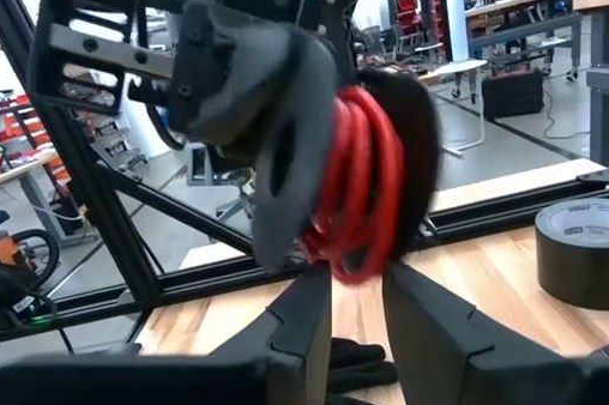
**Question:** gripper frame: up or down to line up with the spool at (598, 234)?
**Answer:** Move down.

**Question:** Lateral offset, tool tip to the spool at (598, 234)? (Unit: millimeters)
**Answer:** Best guess: 264 millimeters right.

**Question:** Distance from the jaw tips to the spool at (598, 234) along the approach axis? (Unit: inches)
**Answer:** I'd say 9.9 inches.

